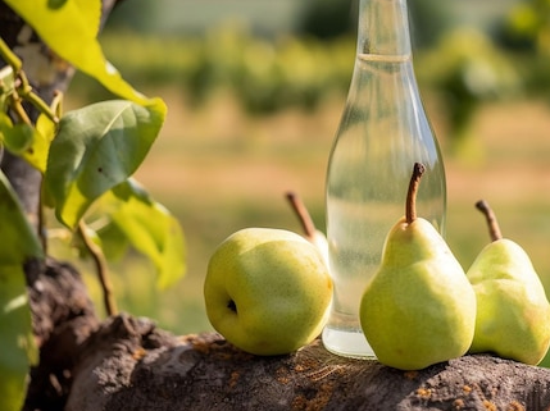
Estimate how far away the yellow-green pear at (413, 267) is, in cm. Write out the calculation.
Endpoints: (409, 183), (472, 342)
Real span ≈ 10.6 cm
Apparent span = √((472 - 409)² + (342 - 183)²) = 171 px
Focal length ≈ 1720 px
Depth = focal length · real span / apparent span = 1720 · 10.6 / 171 = 106.6 cm
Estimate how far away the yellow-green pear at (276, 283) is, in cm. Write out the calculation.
Endpoints: (203, 292), (332, 292)
Real span ≈ 8.3 cm
Apparent span = 332 - 203 = 129 px
Depth = focal length · real span / apparent span = 1720 · 8.3 / 129 = 110.7 cm
